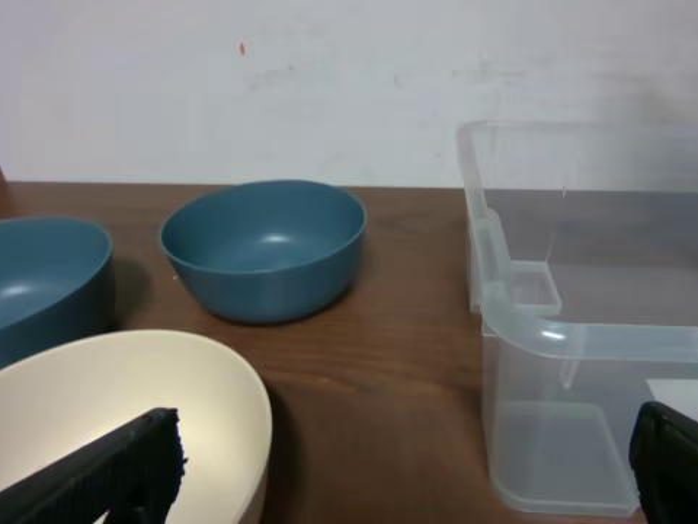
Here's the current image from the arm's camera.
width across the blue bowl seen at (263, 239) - 14.9 centimetres
